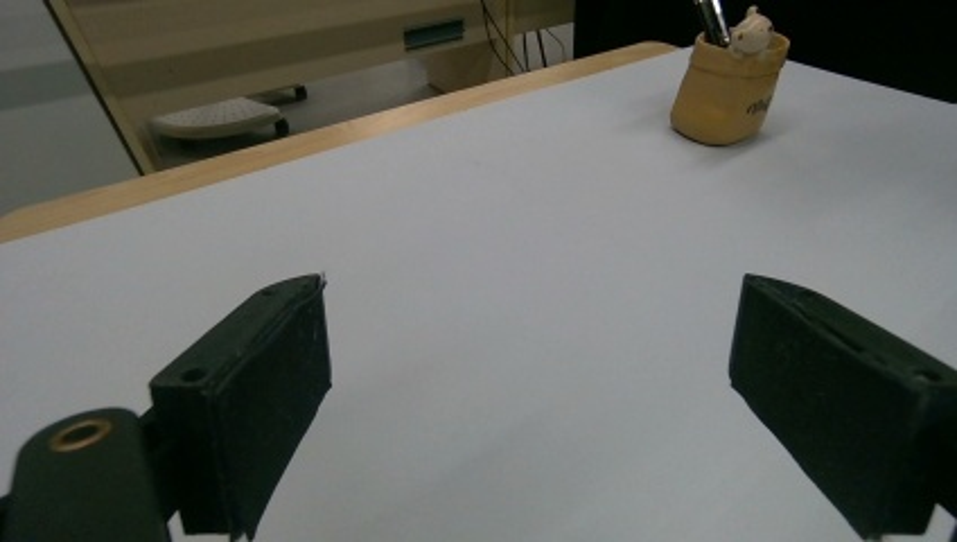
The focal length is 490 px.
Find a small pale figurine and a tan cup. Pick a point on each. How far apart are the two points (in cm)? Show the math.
Small pale figurine: pixel (752, 32), depth ≈ 36.0 cm
Tan cup: pixel (725, 93), depth ≈ 39.7 cm
Offset in the image plane ≈ 3.2 cm
Depth offset = 39.7 - 36.0 = 3.7 cm
Total distance = sqrt(offset in the image plane^2 + depth offset^2) = sqrt(3.2^2 + 3.7^2) = 4.9 cm
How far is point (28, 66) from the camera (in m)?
1.05
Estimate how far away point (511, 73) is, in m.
1.74
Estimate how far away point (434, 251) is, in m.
0.32
